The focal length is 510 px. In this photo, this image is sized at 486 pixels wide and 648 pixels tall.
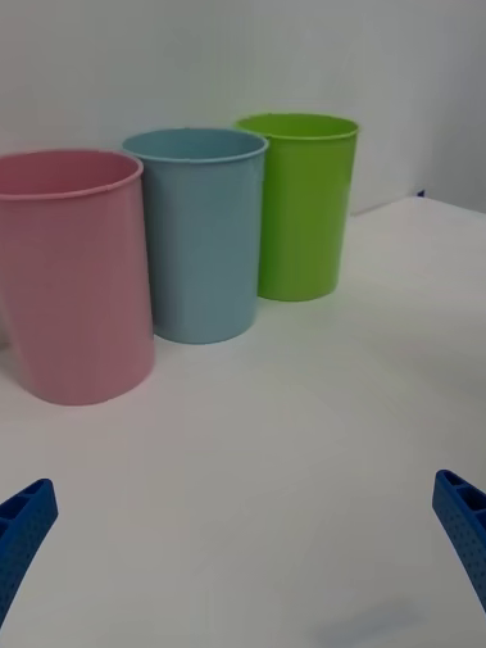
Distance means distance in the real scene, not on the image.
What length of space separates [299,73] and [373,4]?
18.8 cm

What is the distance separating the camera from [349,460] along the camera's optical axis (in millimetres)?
467

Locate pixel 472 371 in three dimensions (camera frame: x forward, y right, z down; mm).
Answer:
(588, 271, 56)

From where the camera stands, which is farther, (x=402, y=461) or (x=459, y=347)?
(x=459, y=347)

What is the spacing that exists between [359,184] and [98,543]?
2.718ft

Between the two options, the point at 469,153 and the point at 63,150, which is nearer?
the point at 63,150

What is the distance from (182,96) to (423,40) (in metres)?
0.56

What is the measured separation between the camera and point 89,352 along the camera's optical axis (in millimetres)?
501

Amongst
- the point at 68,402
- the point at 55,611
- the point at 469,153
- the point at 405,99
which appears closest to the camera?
the point at 55,611

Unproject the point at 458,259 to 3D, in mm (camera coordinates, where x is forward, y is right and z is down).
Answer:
(859, 368, -109)

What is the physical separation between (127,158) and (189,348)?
22.9 centimetres

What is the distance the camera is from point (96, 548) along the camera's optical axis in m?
0.39

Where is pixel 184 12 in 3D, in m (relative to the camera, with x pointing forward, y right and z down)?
(0.604, -0.069, -0.364)

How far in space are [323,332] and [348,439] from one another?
0.637ft

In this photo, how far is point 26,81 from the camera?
1.709 ft

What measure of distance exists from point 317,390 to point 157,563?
0.26m

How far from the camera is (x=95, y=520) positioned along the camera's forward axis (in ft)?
1.35

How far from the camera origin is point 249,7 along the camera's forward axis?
663mm

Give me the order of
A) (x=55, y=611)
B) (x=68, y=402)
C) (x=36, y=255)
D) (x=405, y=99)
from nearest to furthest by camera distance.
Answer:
(x=55, y=611), (x=36, y=255), (x=68, y=402), (x=405, y=99)

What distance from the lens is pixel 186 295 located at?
1.956ft

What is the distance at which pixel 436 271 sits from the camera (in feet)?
2.69

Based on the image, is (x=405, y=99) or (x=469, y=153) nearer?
(x=405, y=99)

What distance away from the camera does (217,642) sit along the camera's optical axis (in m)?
0.32
